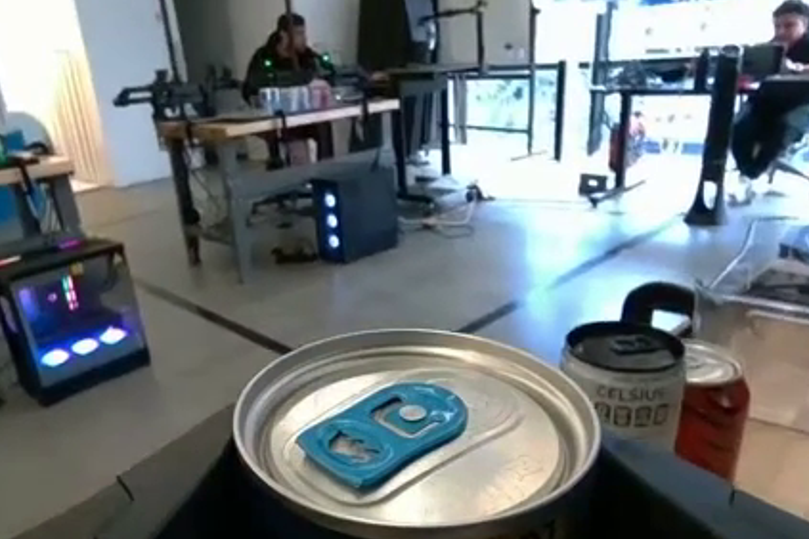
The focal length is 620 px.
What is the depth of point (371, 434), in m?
0.09
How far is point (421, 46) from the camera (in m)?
4.06
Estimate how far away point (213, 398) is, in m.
2.28
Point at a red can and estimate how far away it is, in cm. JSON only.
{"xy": [708, 436], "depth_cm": 33.2}
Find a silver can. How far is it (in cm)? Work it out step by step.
Position in the image: (417, 432)
Edge pixels: (247, 499), (584, 499)
Span in pixels = 584 - 247 = 337 px
Physical span ≈ 4.5 cm
Depth = focal length × physical span / span in pixels = 620 × 4.5 / 337 = 8.3 cm
